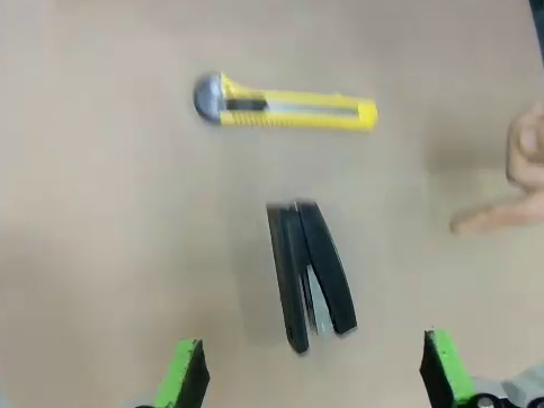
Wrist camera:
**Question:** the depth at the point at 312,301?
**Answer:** 30.7 centimetres

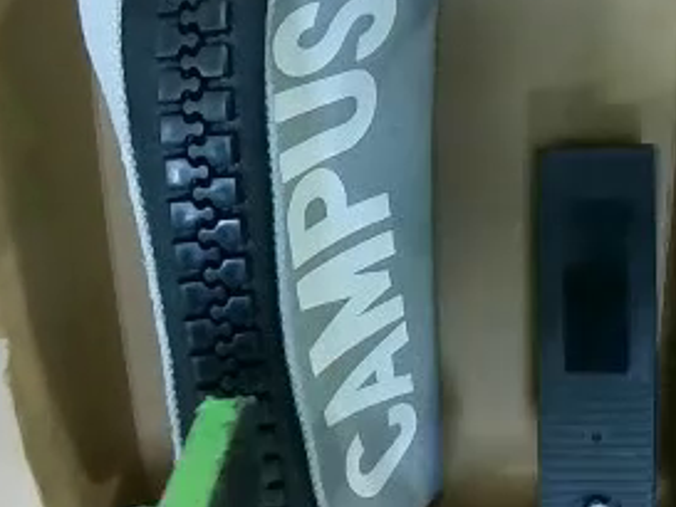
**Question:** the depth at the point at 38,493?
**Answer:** 23.5 centimetres

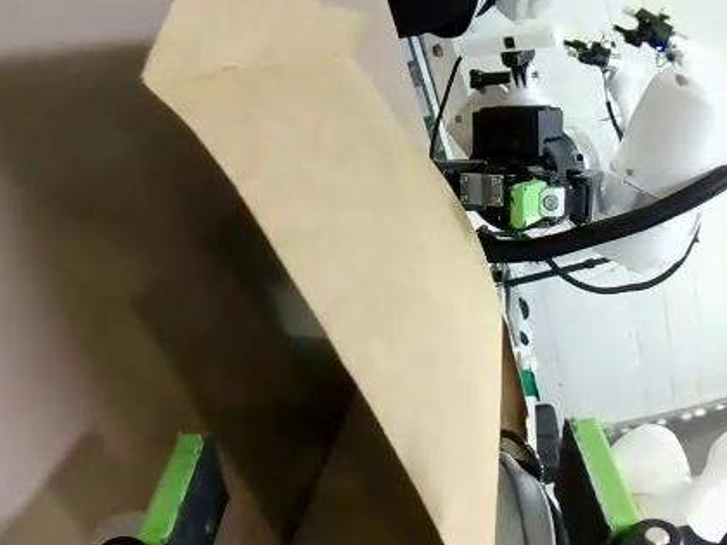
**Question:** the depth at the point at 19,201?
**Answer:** 14.8 centimetres

